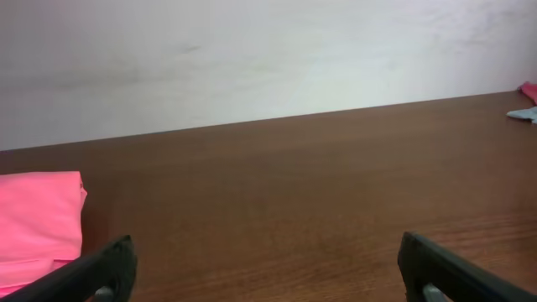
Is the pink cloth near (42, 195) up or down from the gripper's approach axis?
Down
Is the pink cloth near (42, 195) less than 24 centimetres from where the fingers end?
No
